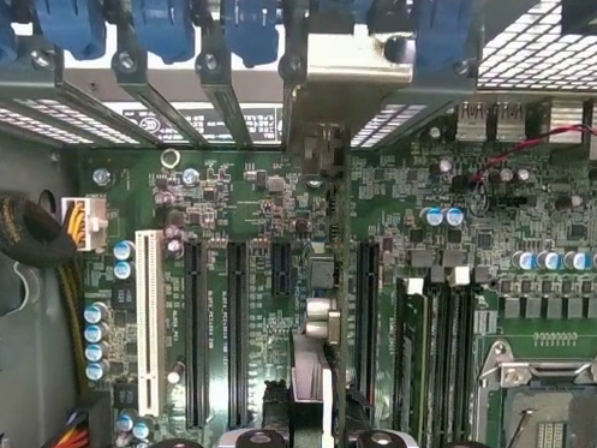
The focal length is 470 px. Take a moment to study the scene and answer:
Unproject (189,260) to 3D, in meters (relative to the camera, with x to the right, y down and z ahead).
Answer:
(-0.051, 0.017, 0.218)

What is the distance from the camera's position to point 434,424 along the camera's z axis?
0.753 feet

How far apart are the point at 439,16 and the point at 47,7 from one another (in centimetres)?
8.3

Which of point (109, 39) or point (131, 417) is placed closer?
point (109, 39)

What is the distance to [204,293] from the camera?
0.737 feet

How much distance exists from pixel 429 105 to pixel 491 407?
0.169 metres

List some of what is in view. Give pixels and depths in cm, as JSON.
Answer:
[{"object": "motherboard", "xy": [218, 201], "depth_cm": 22.5}, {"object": "gpu", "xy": [312, 382], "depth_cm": 13.3}]

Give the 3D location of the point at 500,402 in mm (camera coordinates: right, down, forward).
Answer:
(100, 89, 230)

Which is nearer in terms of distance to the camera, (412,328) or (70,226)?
(70,226)

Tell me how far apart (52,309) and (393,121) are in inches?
6.56

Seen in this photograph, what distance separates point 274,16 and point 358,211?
0.132 m

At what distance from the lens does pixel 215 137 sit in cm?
20.1

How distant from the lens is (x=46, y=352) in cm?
20.0

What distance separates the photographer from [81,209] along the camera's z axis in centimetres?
19.9

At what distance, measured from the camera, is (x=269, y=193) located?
226mm

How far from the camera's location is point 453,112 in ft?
0.704

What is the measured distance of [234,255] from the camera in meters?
0.218

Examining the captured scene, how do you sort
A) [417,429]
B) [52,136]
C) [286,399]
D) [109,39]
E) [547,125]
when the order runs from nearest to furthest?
[109,39], [286,399], [52,136], [547,125], [417,429]
